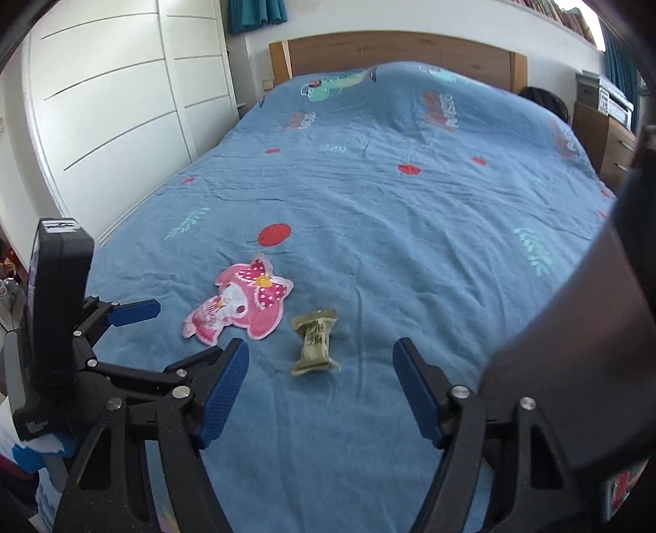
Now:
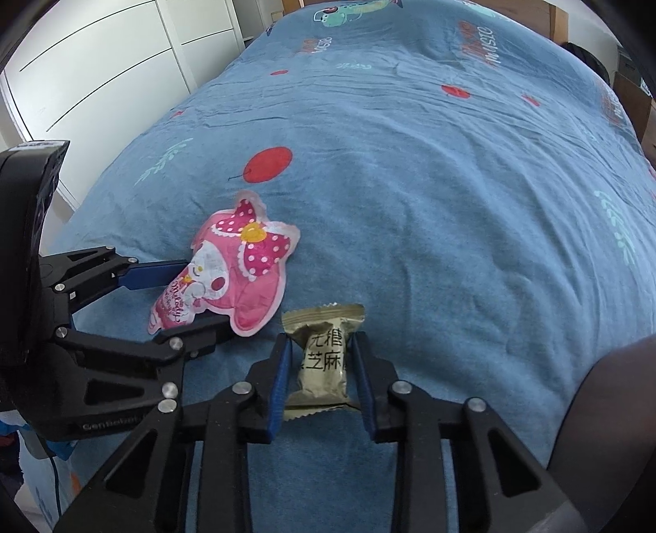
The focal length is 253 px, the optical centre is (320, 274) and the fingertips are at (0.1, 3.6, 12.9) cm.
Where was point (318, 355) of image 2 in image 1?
[311, 338]
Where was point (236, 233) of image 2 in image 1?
[252, 280]
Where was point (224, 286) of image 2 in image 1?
[244, 311]
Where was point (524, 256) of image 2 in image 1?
[432, 282]
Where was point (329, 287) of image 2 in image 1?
[315, 302]
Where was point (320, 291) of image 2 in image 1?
[309, 305]
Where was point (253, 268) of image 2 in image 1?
[263, 302]
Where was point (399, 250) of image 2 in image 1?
[355, 283]
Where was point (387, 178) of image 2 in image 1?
[349, 245]
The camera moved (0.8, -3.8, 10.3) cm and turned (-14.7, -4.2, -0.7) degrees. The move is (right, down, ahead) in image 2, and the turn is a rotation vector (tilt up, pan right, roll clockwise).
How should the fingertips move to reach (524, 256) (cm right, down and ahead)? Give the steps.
In image 1: (432, 282)
Lens distortion: too large to triangulate
Depth ≈ 11.2 cm
Right of the camera ≈ 11.9 cm
Down from the camera ≈ -1.1 cm
From the fingertips = (right, down, depth) − fingertips = (11.9, -1.1, 11.2) − (0.1, 3.6, 12.9) = (11.8, -4.7, -1.7) cm
Between the fingers? no
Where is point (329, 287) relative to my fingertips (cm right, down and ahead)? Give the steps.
In image 1: (315, 302)
Lens distortion: small
With the camera's turn undone = (315, 302) rotated by (14.7, 4.2, 0.7) degrees = (334, 237)
Parallax in y = 237 − 287 = -50 px
Pixels from centre = 237 − 274 = -37 px
Depth = (focal length × move down − pixels from centre × move ahead) ÷ parallax = (253 × (-3.8) − (-37) × 10.3) ÷ (-50) = (-961.4 − (-381.1)) ÷ (-50) = -580.3 ÷ (-50) = 11.6 cm
Right of the camera = (x − centre x) × depth ÷ focal length = (329 − 320) × 11.6 ÷ 253 = 0.4 cm
Down from the camera = (y − centre y) × depth ÷ focal length = (287 − 274) × 11.6 ÷ 253 = 0.6 cm
From the fingertips = (right, down, depth) − fingertips = (0.4, 0.6, 11.6) − (0.1, 3.6, 12.9) = (0.3, -3.0, -1.3) cm
Between the fingers? no
